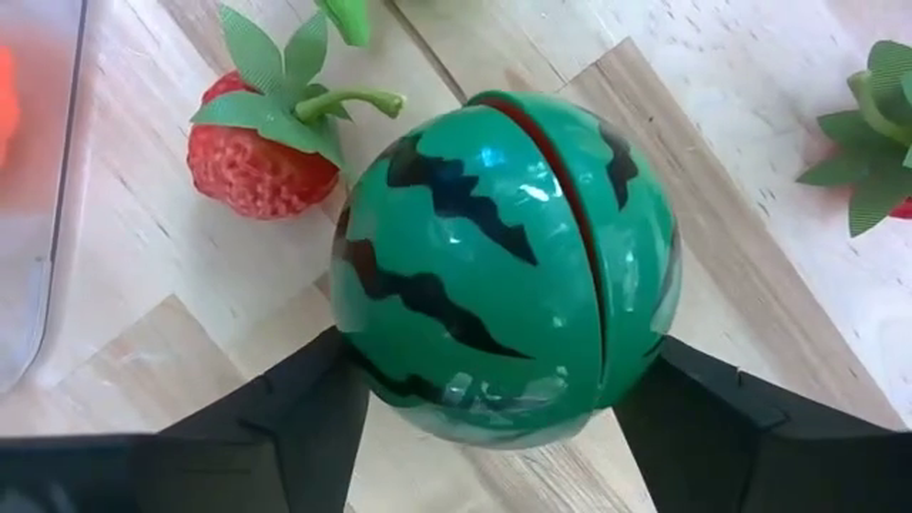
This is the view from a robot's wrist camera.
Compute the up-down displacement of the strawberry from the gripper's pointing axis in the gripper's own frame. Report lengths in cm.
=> up: 4.1
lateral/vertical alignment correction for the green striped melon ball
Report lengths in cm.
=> left: 0.5, up: 3.2
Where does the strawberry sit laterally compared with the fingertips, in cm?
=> left: 5.0
